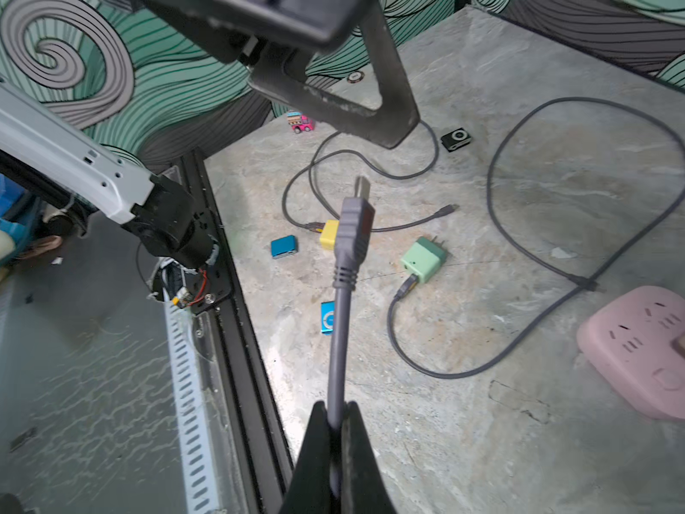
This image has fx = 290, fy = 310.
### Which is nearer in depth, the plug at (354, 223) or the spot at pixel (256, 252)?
The plug at (354, 223)

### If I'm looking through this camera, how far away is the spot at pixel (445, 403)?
~32.3 centimetres

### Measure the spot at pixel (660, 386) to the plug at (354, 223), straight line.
~35.0 centimetres

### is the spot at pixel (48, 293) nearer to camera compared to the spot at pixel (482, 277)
No

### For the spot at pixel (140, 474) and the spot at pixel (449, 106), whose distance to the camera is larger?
The spot at pixel (449, 106)

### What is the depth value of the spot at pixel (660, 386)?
~26.9 centimetres

